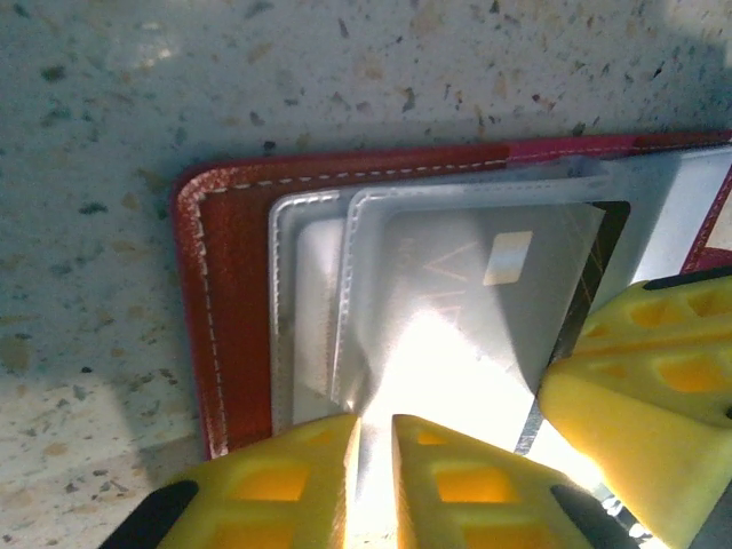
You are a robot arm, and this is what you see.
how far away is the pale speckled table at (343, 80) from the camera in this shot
6.5 centimeters, roughly.
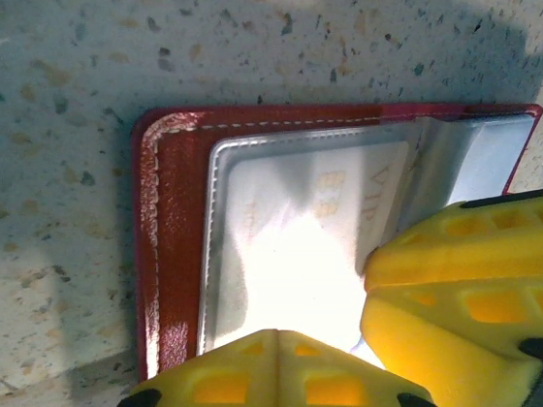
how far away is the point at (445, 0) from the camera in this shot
9.3 centimeters, roughly.
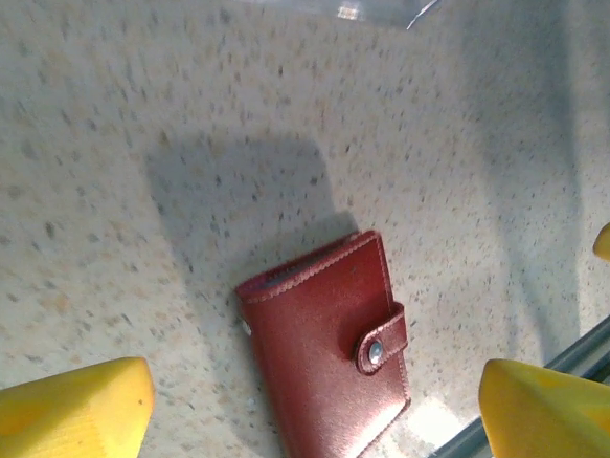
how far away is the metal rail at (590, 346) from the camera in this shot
41.5 centimeters, roughly.
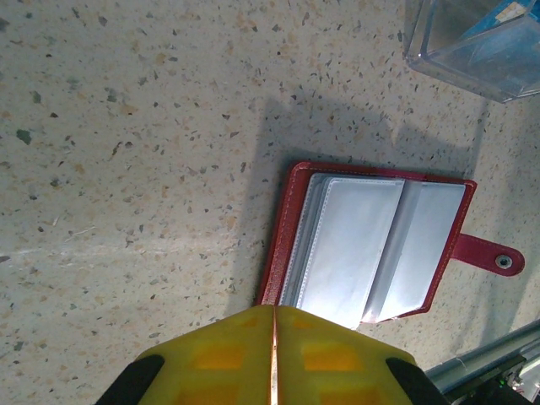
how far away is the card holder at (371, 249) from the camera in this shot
18.2 centimeters, roughly.
